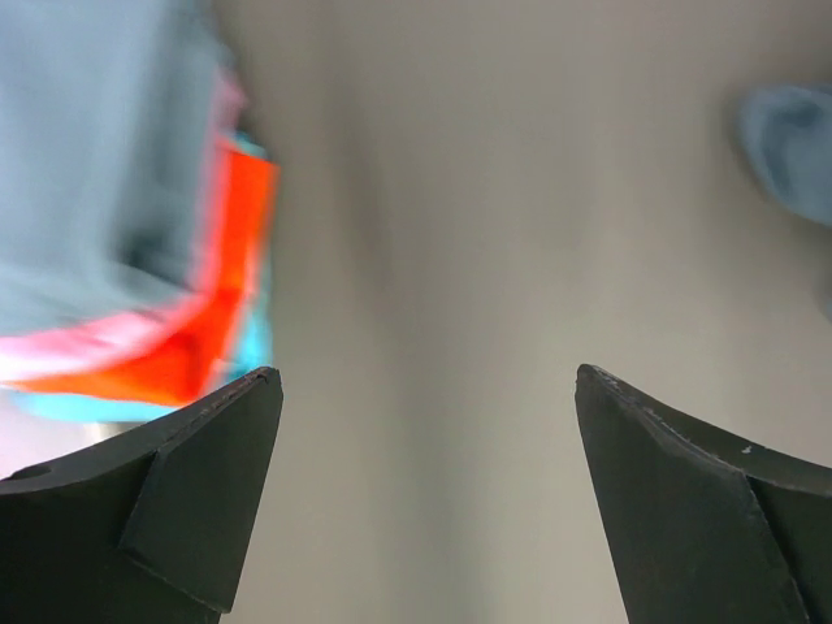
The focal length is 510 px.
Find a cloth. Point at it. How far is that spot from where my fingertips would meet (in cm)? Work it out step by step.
Where the fingertips would meet: at (425, 378), depth ≈ 14.9 cm
Cloth: at (784, 120), depth ≈ 27.7 cm
Forward = object depth - fingertip depth = 27.7 - 14.9 = 12.8 cm
Right of the fingertips ≈ 19.9 cm
Down from the fingertips ≈ -12.5 cm
Straight-line distance = sqrt(forward^2 + right^2 + down^2) = sqrt(12.8^2 + 19.9^2 + (-12.5)^2) = 26.8 cm
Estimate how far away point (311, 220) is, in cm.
34.2
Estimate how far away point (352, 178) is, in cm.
33.2
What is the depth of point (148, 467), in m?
0.081
